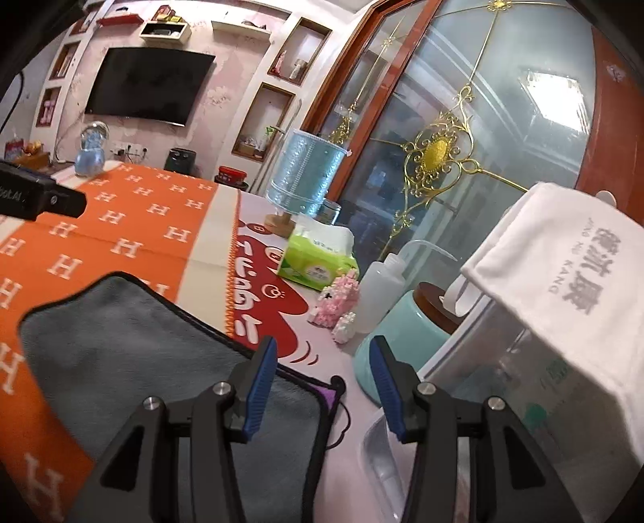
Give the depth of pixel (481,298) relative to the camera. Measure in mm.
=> Around 128mm.
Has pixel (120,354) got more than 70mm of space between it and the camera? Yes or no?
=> Yes
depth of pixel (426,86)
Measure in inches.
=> Depth: 18.0in.
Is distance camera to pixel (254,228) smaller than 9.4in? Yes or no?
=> No
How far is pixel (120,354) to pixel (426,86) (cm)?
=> They're about 78.4cm apart.
